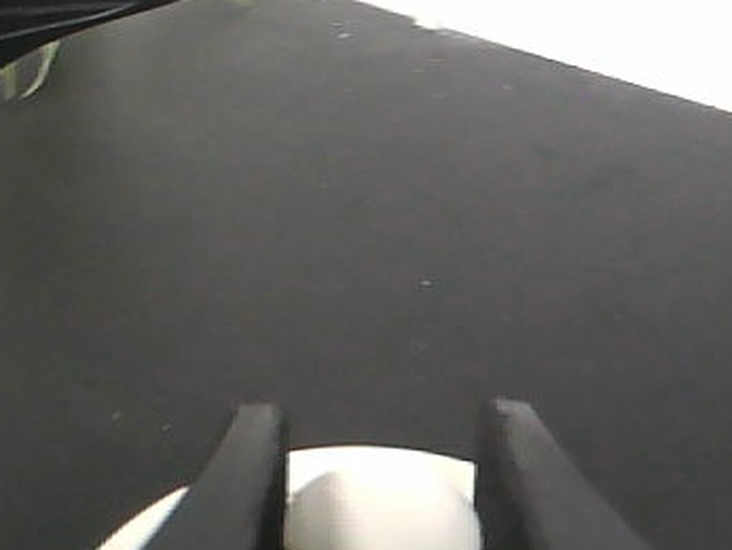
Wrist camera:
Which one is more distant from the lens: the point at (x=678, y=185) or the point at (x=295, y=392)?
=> point at (x=678, y=185)
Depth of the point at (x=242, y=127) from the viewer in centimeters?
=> 84.5
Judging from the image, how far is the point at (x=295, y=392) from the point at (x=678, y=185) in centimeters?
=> 33.8
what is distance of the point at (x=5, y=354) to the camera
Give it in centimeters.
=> 58.8
